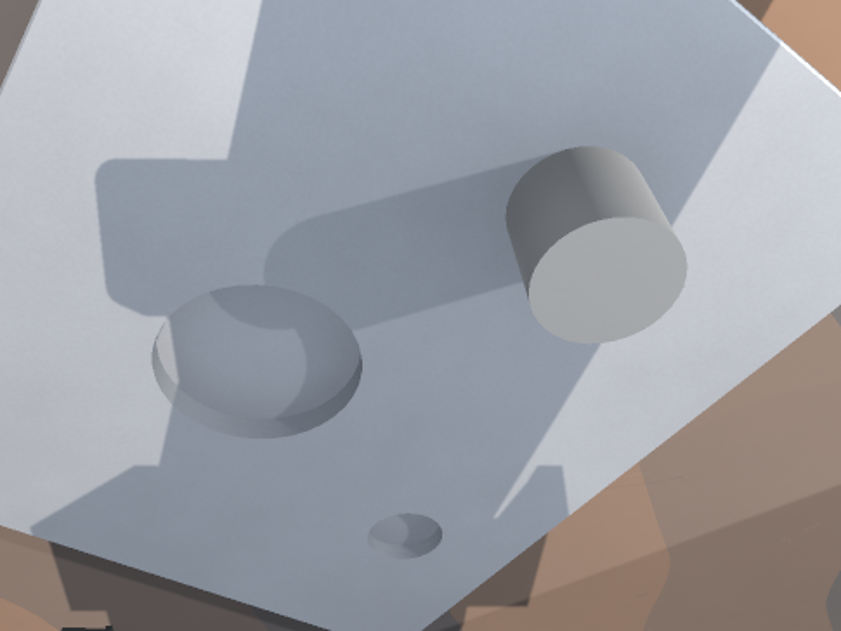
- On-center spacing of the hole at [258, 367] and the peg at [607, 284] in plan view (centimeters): 7.4
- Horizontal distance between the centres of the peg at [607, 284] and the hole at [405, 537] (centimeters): 10.5
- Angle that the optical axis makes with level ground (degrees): 50
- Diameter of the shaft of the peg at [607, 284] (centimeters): 2.7
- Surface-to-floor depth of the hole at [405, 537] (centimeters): 0.5
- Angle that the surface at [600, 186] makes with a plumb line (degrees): 0
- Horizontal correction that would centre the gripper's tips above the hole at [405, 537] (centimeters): 7.9
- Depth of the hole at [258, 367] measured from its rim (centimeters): 0.6
